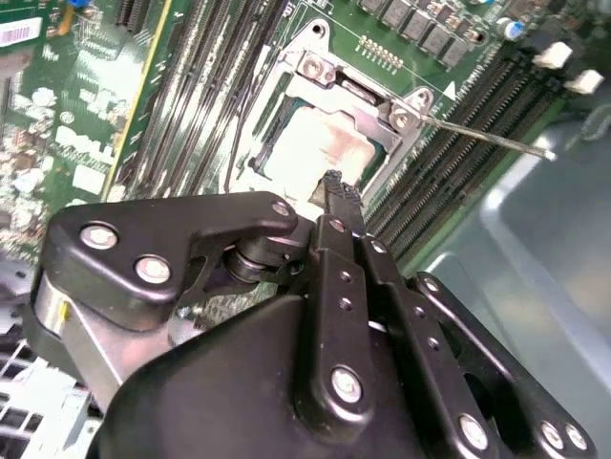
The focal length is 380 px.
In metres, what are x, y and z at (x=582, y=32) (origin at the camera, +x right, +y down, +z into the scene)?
(0.119, -0.083, 0.160)

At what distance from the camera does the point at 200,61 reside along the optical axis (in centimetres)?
15.9

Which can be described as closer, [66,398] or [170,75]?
[170,75]

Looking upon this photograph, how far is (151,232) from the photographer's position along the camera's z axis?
3.12 inches

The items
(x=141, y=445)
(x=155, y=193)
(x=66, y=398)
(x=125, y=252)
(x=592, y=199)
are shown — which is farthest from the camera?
(x=66, y=398)

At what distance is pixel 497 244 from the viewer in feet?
0.609

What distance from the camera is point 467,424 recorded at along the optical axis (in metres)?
0.065

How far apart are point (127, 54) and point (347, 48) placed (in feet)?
0.306

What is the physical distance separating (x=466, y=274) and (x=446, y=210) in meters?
0.036

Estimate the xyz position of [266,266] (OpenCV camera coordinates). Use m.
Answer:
(-0.011, 0.011, 0.111)

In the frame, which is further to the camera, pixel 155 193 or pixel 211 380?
pixel 155 193

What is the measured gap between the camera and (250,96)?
168 millimetres

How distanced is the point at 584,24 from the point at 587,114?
0.037 metres

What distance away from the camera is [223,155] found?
0.601 feet

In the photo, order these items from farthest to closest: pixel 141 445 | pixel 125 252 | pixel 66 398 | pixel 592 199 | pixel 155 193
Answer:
pixel 66 398 > pixel 155 193 > pixel 592 199 > pixel 125 252 > pixel 141 445

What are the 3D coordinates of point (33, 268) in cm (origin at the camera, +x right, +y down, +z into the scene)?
(-17.0, 2.5, 23.5)

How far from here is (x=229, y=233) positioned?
0.095 m

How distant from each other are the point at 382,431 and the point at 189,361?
1.40 inches

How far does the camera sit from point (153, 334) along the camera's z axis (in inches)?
2.84

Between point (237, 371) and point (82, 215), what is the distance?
0.042 metres

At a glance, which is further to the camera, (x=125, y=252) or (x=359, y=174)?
(x=359, y=174)

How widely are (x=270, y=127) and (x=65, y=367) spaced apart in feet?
0.414

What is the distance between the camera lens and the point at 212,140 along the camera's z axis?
17.8cm
